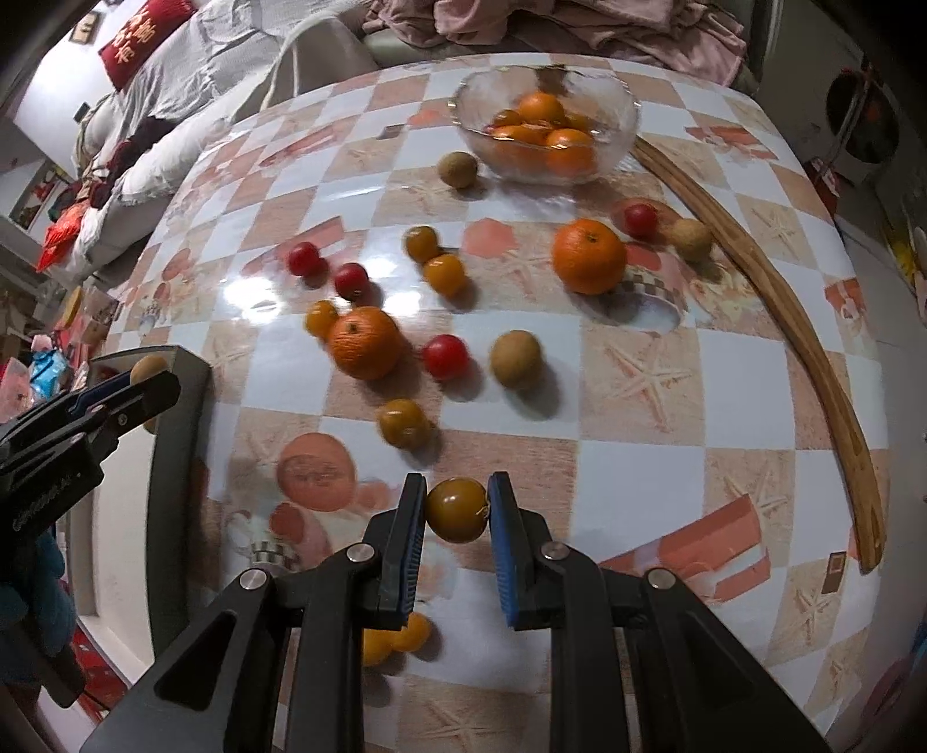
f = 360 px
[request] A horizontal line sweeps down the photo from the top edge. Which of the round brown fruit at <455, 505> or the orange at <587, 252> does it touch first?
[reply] the orange
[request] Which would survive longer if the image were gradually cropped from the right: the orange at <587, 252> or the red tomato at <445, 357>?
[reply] the red tomato
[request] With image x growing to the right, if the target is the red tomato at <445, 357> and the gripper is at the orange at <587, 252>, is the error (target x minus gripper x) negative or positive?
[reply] negative
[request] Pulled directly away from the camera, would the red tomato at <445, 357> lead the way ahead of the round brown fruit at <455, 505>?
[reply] yes
